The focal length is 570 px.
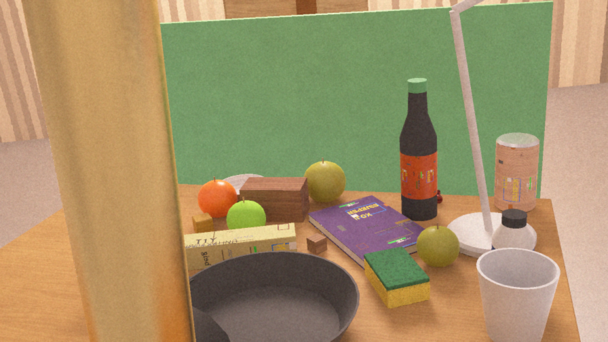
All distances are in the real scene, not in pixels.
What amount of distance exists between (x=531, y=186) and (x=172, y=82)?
3.028 ft

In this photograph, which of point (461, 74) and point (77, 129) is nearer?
point (77, 129)

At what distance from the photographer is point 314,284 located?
0.780 metres

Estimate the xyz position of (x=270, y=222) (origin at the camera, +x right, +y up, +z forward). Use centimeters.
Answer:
(-5.8, -9.0, 99.7)

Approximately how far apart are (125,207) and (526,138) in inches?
28.66

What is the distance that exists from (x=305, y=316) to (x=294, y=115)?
74.6cm

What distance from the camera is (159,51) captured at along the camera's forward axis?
378mm

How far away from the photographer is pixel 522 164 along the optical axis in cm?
90.9

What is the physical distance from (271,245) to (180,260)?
0.438 metres

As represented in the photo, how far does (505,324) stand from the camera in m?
0.633

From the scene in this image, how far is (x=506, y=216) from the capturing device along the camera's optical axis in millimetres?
714

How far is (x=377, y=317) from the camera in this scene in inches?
28.43

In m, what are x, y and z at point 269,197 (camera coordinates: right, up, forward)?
(-0.059, -0.046, 0.981)

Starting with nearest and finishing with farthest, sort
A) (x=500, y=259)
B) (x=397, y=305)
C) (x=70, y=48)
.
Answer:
(x=70, y=48), (x=500, y=259), (x=397, y=305)

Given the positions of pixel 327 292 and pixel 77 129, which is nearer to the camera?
pixel 77 129

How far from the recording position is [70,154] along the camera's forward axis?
0.367 metres

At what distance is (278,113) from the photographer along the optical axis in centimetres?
141.5
